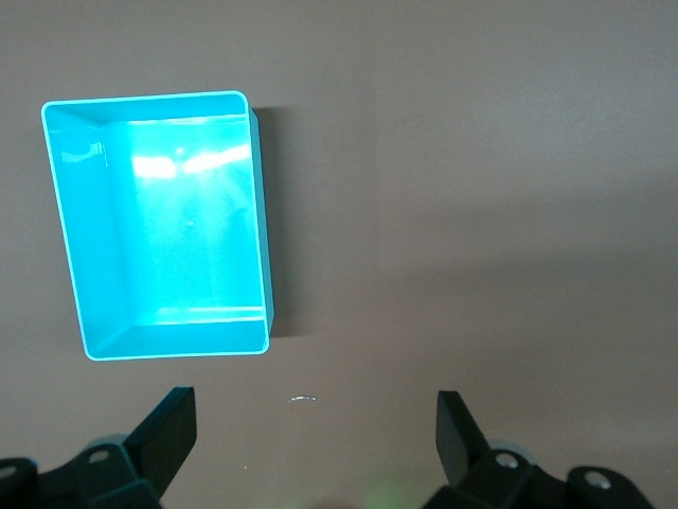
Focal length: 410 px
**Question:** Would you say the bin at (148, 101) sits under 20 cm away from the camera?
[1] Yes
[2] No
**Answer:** 2

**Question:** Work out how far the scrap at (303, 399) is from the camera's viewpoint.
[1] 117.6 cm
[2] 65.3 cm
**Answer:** 2

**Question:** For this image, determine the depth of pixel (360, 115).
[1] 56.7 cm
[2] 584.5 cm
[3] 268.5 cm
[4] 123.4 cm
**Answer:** 1

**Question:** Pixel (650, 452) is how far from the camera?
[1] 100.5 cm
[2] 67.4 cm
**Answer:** 2

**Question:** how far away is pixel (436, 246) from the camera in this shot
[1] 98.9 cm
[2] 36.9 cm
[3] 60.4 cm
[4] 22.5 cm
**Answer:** 3

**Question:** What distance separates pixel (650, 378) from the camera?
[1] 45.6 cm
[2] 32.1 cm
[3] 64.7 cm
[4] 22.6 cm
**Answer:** 3

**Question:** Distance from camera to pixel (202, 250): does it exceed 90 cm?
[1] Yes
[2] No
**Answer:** 2

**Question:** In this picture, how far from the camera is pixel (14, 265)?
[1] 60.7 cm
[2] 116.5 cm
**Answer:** 1

